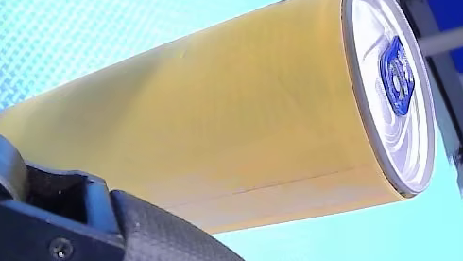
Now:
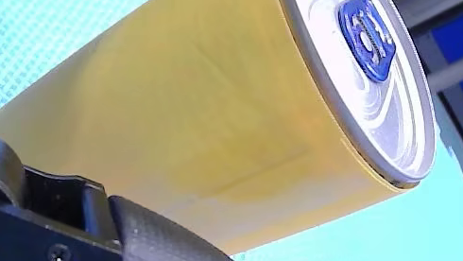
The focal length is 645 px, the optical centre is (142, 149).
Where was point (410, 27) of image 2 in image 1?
out of view
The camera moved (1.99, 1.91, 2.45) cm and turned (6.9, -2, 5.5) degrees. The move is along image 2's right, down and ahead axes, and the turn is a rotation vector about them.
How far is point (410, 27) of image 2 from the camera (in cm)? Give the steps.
Match in image 1: out of view, so can't triangulate
Estimated depth: about 245.7 cm
